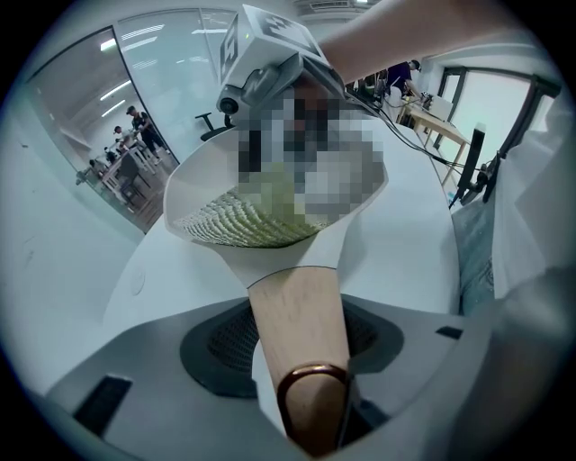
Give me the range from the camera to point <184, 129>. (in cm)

It's roughly 128.8 centimeters from the lens.

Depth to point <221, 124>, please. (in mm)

1738 millimeters, roughly.

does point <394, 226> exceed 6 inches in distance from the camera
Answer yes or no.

Yes

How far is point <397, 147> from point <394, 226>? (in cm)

That's roughly 34.4 centimeters.

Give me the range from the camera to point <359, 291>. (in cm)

The camera is 15.4 centimeters from point <359, 291>.

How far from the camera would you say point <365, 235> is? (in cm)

Its depth is about 19.3 centimeters.

